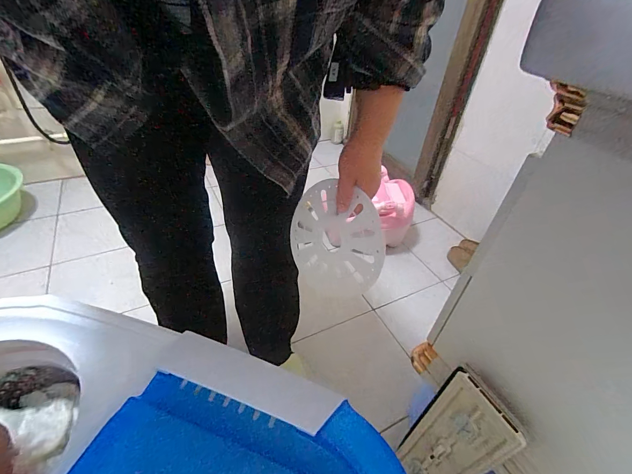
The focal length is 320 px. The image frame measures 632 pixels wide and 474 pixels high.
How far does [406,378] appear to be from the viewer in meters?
0.88

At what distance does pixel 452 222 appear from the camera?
1.34 meters

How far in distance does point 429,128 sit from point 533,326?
111.7 centimetres

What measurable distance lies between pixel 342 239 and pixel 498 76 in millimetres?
999

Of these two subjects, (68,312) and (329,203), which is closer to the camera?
(68,312)

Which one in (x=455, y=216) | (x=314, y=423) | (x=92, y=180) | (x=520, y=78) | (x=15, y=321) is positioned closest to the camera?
(x=314, y=423)

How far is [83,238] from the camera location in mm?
1282

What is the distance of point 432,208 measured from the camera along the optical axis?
4.808 ft

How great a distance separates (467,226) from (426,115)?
0.52m

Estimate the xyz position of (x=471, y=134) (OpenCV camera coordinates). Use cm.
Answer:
(59.5, -39.3, 120.8)

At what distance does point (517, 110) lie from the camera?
3.339 feet

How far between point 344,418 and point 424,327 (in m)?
0.84

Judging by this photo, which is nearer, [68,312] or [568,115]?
[568,115]

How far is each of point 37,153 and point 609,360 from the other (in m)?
2.05

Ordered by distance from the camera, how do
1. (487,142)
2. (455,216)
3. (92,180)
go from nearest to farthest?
(92,180) → (487,142) → (455,216)

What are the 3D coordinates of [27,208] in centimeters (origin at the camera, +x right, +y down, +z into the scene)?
(-125.3, -12.2, 137.4)

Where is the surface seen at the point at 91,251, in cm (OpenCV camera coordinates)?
(-90.6, 5.7, 127.6)

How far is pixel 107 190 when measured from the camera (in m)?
0.49

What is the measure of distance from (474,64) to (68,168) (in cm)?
185.2

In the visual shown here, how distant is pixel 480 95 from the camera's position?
1.15 metres

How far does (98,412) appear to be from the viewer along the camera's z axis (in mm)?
267

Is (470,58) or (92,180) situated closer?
(92,180)

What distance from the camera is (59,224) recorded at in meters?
1.27
